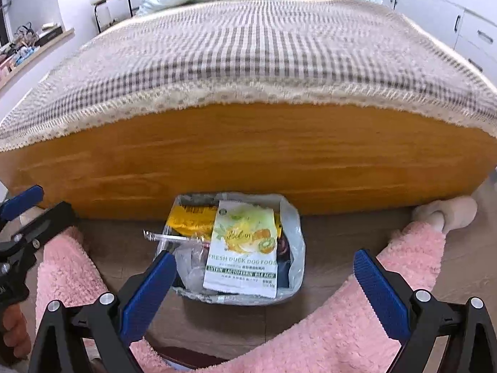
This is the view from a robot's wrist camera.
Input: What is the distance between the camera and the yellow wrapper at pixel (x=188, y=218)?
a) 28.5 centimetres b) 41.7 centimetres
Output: b
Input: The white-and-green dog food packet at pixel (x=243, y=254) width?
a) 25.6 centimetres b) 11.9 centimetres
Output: b
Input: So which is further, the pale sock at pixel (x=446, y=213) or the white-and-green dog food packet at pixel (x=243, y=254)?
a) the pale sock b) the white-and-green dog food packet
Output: a
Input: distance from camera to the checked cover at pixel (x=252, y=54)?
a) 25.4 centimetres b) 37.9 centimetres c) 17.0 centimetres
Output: a
